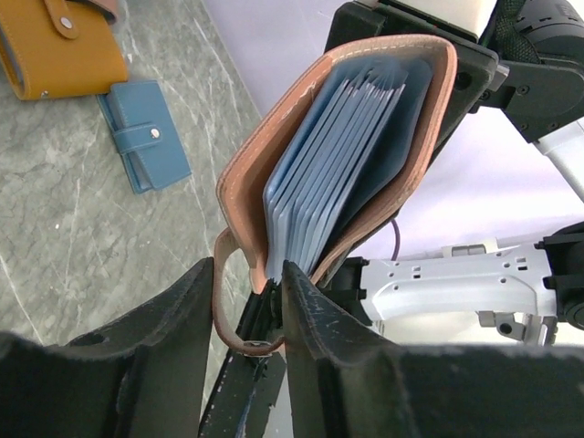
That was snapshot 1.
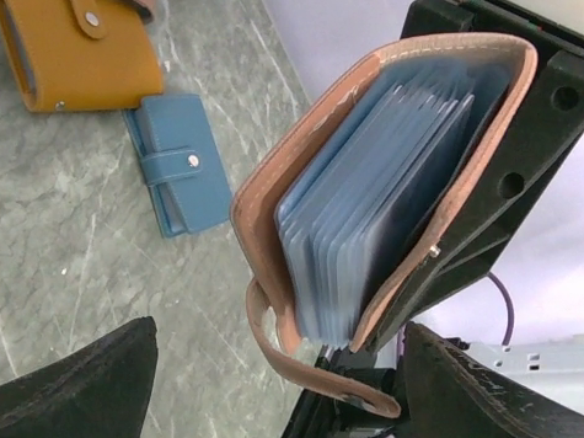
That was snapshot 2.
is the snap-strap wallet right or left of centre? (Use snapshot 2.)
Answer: left
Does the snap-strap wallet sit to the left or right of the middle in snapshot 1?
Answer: left
